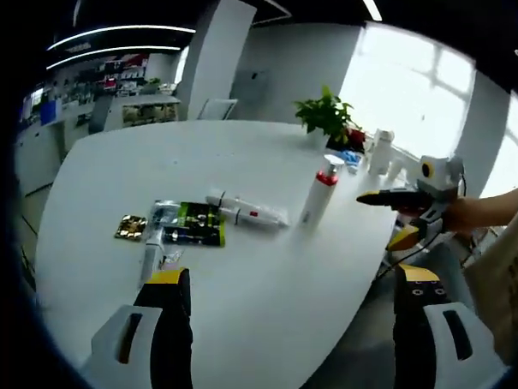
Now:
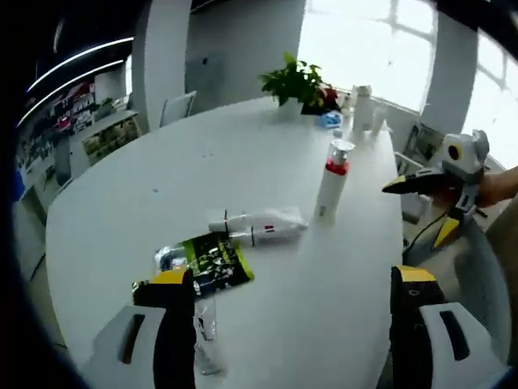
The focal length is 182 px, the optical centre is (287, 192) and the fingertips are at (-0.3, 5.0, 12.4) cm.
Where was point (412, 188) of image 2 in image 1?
[385, 202]
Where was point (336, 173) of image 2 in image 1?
[323, 183]
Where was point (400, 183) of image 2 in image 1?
[373, 195]
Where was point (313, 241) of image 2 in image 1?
[290, 239]
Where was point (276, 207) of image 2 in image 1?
[268, 204]
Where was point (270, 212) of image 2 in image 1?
[262, 205]
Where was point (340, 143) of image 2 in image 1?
[333, 159]
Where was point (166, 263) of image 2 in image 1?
[160, 211]
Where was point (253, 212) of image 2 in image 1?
[246, 201]
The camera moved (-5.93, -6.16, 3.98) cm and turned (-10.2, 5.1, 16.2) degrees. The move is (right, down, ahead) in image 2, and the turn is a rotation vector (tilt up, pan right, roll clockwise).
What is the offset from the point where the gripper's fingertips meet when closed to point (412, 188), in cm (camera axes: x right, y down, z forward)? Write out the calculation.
Same point in image 1: (385, 202)
Lens distortion: too large to triangulate
Estimated depth ≈ 26.1 cm
Right of the camera ≈ 21.7 cm
Down from the camera ≈ -0.6 cm
Offset = (right, down, depth) − fingertips = (21.7, -0.6, 26.1) − (-0.3, 5.0, 12.4) = (22.0, -5.6, 13.7) cm
Between the fingers? no
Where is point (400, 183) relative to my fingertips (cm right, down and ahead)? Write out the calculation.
Same point in image 1: (373, 195)
Lens distortion: too large to triangulate
Estimated depth ≈ 26.8 cm
Right of the camera ≈ 19.4 cm
Down from the camera ≈ -1.5 cm
Offset = (right, down, depth) − fingertips = (19.4, -1.5, 26.8) − (-0.3, 5.0, 12.4) = (19.7, -6.5, 14.4) cm
Between the fingers? no
